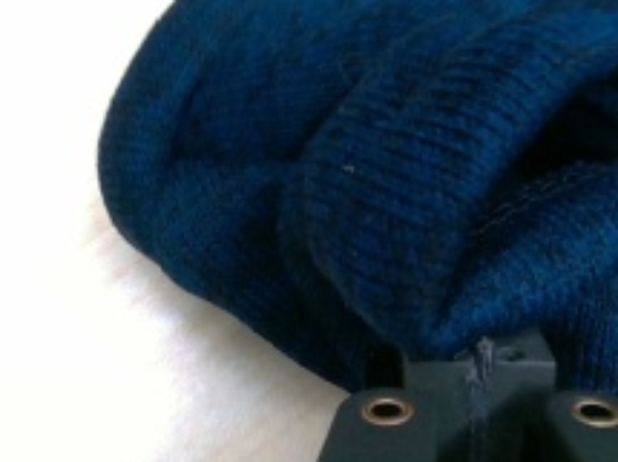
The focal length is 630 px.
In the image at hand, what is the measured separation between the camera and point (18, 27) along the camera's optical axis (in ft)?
0.553

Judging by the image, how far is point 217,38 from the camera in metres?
0.110

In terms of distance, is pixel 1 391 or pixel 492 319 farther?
pixel 1 391

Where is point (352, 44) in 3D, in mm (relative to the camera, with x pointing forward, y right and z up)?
(109, 8, 32)

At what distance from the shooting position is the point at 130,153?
0.106 m

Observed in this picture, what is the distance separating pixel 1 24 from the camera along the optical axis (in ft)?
0.553

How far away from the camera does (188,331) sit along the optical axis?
13.3 centimetres

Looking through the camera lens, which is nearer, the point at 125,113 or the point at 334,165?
the point at 334,165

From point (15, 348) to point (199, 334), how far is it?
0.036m

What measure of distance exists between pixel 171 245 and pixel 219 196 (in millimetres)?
11

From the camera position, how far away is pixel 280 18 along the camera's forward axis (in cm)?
12.8

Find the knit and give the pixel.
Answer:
(590, 144)

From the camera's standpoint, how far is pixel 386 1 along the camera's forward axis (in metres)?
0.109

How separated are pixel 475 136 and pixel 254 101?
0.043 meters

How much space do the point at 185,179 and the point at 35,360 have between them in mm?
54

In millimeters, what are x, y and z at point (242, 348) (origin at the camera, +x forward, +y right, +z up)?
(132, -13, -25)

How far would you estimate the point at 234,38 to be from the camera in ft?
0.369

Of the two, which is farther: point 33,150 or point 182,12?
point 33,150
